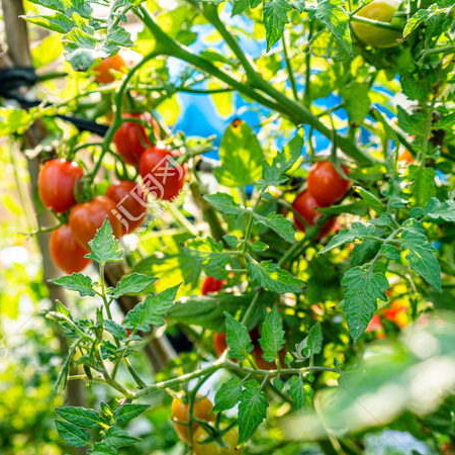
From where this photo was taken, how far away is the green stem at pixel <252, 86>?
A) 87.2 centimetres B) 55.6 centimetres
B) 55.6 centimetres
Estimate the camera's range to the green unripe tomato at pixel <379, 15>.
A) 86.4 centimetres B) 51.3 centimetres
B) 51.3 centimetres
